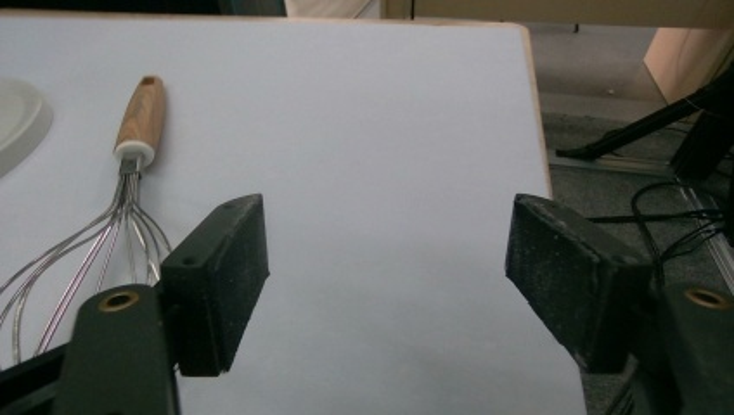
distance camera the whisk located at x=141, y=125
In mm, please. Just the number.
223
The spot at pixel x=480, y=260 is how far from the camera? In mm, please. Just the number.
163
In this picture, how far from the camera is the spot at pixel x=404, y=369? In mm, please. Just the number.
132
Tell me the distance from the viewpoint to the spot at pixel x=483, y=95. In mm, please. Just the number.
260
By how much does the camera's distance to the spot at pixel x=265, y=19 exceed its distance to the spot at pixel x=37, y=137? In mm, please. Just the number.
156
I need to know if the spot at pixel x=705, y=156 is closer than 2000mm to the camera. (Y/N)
Y
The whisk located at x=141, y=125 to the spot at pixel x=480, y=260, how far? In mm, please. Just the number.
206
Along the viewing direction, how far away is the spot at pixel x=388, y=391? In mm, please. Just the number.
127
